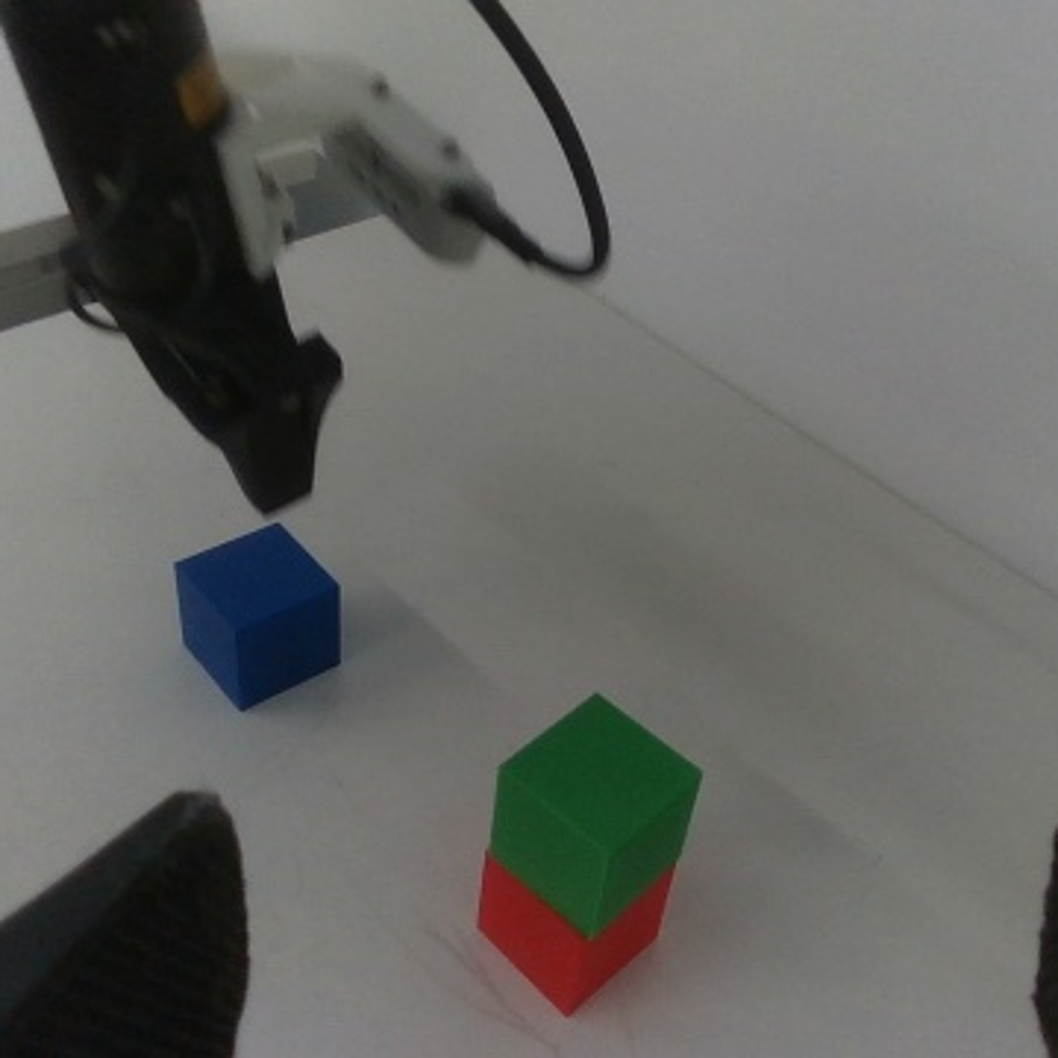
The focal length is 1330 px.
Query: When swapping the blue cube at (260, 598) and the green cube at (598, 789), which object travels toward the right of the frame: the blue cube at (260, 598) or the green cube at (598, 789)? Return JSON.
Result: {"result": "the blue cube"}
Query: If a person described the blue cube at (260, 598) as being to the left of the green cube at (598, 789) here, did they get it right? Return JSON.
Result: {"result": "yes"}
